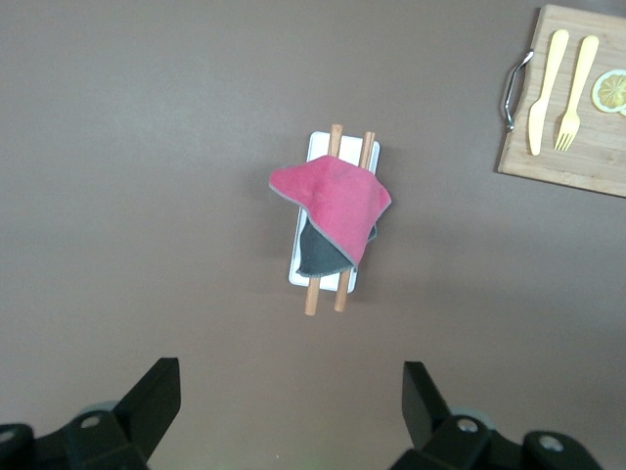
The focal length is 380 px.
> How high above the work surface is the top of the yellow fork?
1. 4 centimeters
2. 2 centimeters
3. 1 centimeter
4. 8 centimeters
2.
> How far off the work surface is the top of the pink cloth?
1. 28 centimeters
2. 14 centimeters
2.
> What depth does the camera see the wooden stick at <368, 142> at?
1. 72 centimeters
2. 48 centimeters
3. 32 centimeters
2.
